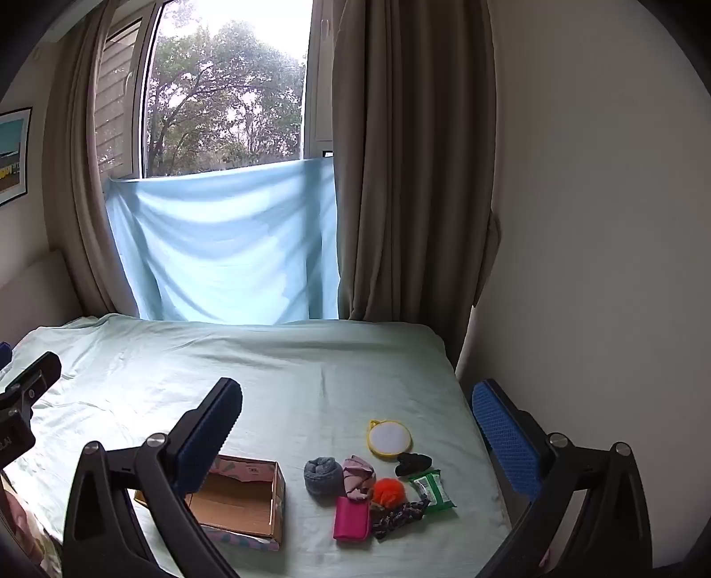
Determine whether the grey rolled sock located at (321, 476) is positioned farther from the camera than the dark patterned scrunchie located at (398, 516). yep
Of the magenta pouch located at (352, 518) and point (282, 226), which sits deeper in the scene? point (282, 226)
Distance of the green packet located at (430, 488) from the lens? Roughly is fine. 44 cm
